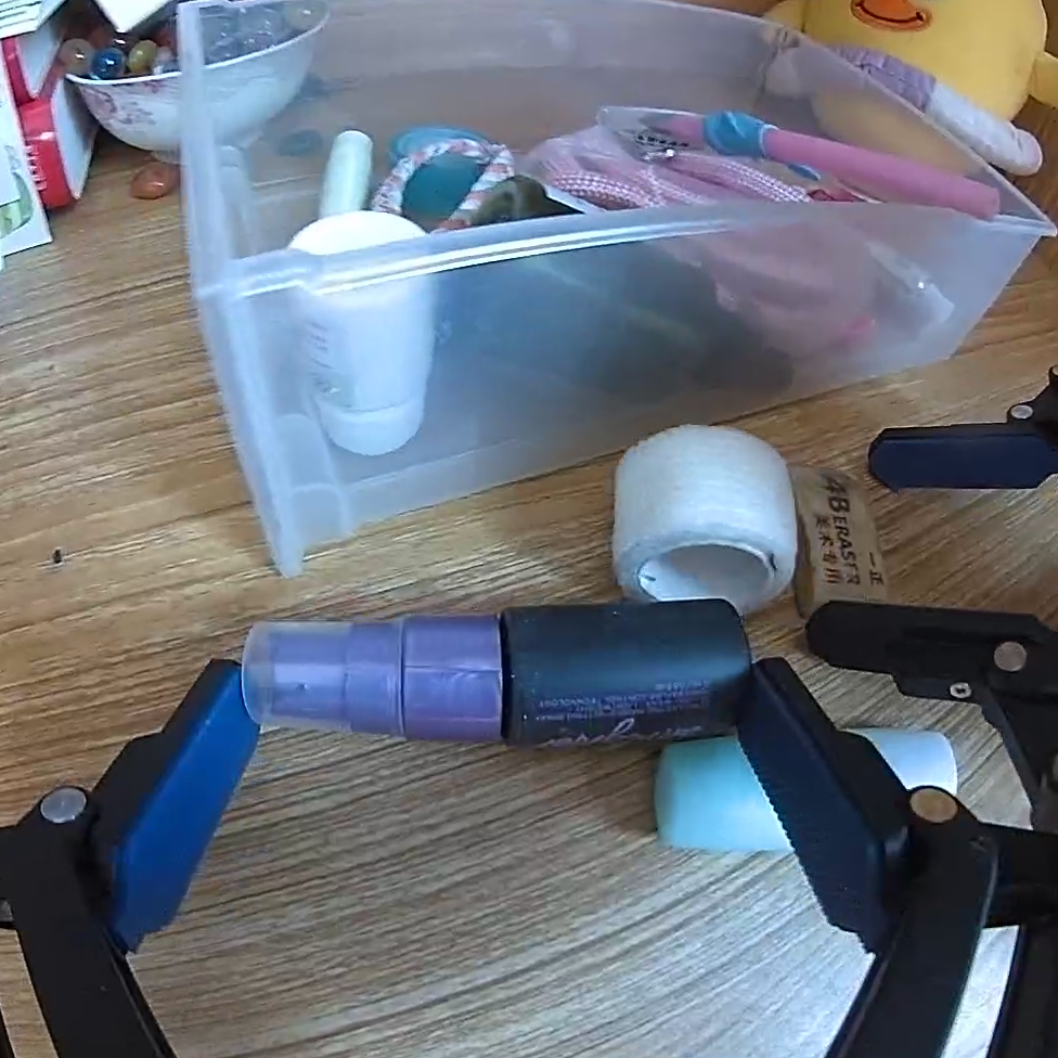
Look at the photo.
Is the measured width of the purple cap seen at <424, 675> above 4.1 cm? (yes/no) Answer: No.
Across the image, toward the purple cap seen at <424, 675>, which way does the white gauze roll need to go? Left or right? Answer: Left.
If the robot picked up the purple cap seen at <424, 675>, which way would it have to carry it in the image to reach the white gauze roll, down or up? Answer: Up.
